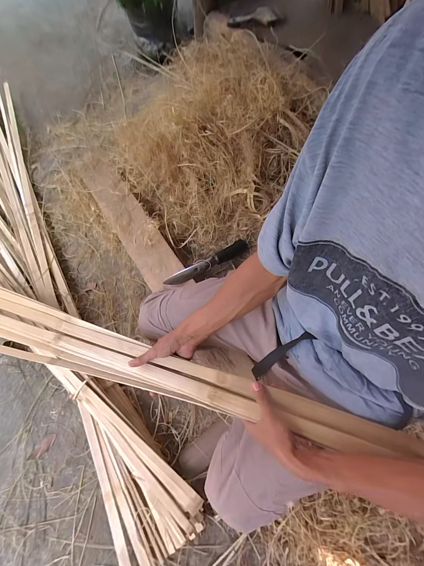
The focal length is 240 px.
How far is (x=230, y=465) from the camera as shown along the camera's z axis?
1.619 feet

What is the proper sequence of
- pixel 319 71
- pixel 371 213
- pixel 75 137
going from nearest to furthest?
pixel 371 213 → pixel 319 71 → pixel 75 137

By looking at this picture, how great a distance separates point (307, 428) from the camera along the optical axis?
41.9 centimetres

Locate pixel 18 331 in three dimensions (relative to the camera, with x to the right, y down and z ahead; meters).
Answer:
(-0.510, 0.128, 0.641)

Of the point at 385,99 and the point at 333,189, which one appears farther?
the point at 333,189

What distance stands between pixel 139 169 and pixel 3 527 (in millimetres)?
1084

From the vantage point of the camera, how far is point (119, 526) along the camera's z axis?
0.621 metres

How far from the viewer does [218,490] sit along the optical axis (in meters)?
0.489

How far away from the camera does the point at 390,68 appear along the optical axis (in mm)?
162

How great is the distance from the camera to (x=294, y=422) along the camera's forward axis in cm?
42.7

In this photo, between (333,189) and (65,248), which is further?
(65,248)

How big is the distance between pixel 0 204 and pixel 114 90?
28.71 inches

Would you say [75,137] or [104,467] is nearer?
[104,467]

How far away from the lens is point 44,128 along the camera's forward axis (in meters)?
1.107

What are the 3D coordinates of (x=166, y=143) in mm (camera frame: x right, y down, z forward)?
(-154, -465, 813)

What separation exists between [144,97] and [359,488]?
1.394 meters

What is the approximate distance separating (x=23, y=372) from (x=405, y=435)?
979 millimetres

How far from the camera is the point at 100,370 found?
21.94 inches

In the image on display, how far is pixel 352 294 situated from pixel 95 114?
1303 millimetres

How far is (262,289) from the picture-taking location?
420 millimetres

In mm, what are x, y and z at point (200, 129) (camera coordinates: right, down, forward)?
(-38, -490, 778)

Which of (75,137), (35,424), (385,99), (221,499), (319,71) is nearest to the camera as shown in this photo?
(385,99)

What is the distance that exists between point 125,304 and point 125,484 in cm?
49.6
